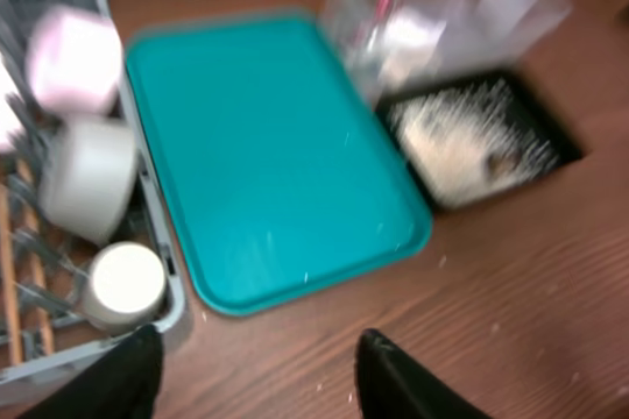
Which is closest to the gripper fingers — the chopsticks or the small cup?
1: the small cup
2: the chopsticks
1
